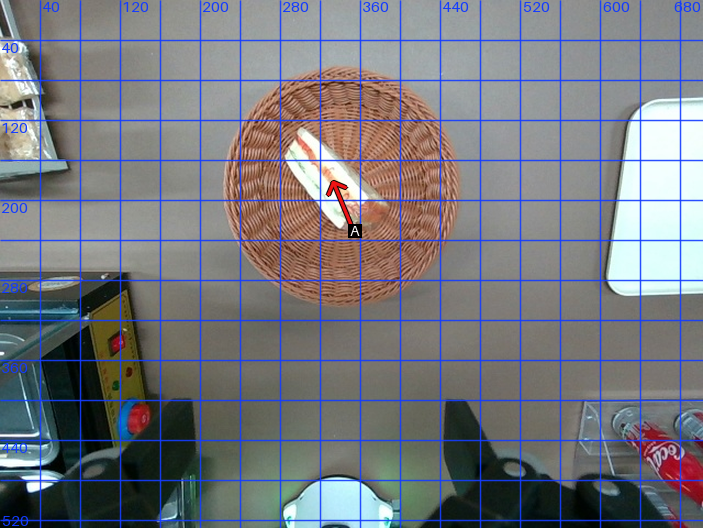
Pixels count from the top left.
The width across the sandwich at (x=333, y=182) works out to 0.053 m.
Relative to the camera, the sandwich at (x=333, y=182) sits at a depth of 0.478 m.
